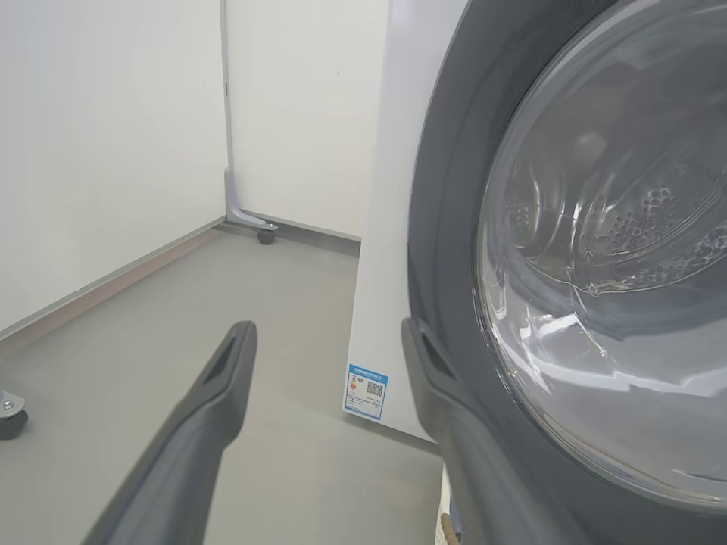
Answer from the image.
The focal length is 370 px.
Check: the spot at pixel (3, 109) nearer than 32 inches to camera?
yes
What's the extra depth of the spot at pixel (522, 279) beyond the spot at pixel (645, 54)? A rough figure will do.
About 5 inches further away.
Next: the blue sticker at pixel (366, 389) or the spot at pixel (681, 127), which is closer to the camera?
That's the spot at pixel (681, 127).
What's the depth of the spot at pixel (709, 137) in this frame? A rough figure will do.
I'd estimate 14 inches.
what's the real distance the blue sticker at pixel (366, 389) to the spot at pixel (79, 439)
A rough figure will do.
That's roughly 17 inches.
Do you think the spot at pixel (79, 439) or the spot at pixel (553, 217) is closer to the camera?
The nearer one is the spot at pixel (553, 217).
